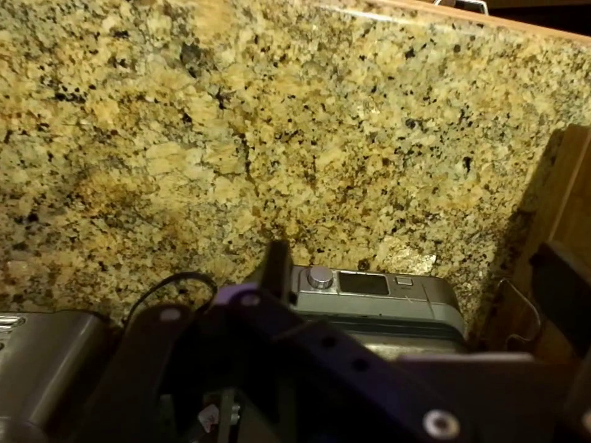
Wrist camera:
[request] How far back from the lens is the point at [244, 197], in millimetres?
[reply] About 577 mm.
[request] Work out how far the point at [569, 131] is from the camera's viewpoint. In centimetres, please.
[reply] About 54.4 cm.
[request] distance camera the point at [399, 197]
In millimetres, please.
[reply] About 591 mm.
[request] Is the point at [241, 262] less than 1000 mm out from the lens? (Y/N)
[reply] Y.
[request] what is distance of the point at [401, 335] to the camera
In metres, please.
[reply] About 0.545 m.
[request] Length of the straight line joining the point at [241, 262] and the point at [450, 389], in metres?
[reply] About 0.539 m.
